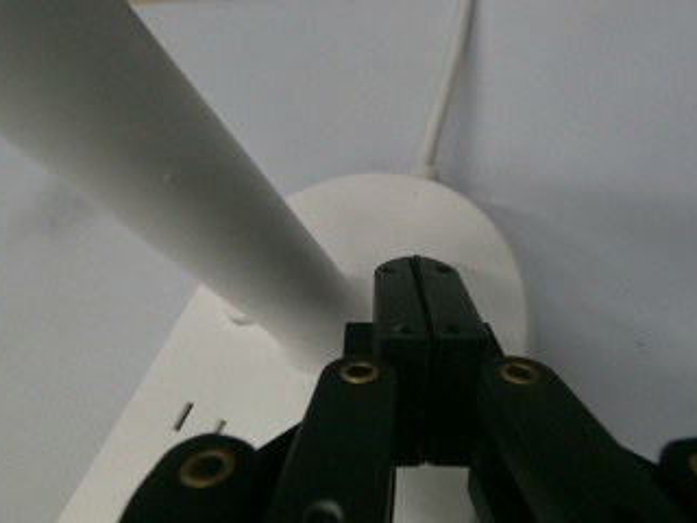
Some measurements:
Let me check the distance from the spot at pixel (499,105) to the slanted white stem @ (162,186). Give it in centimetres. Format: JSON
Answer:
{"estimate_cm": 14.7}
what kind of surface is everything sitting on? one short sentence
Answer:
It's a plain, pale grey-white surface.
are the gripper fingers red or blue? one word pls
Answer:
Black
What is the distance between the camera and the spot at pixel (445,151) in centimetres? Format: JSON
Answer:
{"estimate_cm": 17.7}
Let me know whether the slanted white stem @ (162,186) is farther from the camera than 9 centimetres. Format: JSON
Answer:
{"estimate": false}
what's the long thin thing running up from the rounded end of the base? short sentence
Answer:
It's a white cord.
